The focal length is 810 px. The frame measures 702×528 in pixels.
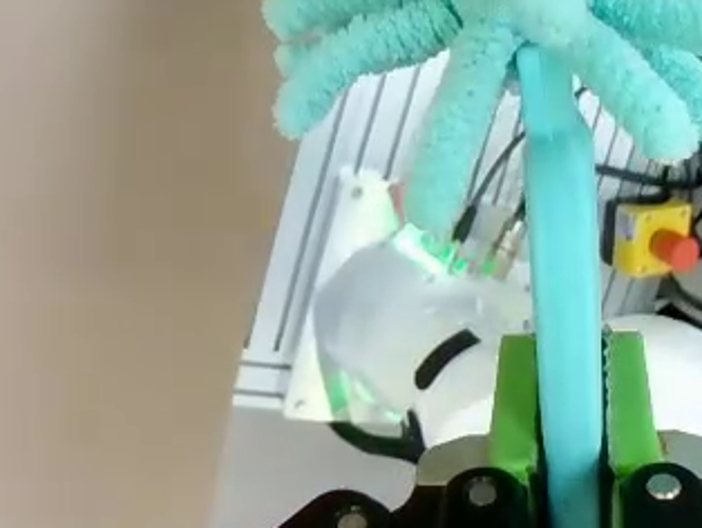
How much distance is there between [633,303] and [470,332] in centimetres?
35.6

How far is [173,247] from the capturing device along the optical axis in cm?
54.7

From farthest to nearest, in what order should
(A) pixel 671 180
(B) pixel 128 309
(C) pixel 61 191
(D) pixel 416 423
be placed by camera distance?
(A) pixel 671 180 → (D) pixel 416 423 → (B) pixel 128 309 → (C) pixel 61 191

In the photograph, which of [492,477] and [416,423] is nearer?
[492,477]

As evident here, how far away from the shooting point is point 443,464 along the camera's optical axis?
0.417ft

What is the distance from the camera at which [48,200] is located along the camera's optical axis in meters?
0.51

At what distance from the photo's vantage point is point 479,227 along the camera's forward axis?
29.13 inches

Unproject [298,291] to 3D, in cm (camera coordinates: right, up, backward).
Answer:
(-4.9, -2.6, -74.9)

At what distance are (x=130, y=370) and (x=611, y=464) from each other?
488 mm

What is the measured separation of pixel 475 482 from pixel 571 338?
0.086 ft

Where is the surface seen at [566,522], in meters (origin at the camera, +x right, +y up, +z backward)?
(0.034, -0.043, -0.126)

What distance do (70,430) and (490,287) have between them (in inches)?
14.74

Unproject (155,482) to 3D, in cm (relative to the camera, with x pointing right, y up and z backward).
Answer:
(-15.4, -16.8, -60.2)

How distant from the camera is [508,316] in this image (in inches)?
27.26

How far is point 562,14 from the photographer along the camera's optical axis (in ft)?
0.35

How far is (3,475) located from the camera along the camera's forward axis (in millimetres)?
557

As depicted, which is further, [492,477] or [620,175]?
[620,175]

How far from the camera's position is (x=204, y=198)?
21.39 inches

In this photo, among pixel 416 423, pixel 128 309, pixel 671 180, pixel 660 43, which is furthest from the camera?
pixel 671 180

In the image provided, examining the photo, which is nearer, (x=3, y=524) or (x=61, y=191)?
(x=61, y=191)

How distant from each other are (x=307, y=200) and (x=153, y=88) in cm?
24.1

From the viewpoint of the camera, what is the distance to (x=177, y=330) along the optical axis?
569 millimetres

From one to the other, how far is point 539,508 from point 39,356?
0.48m
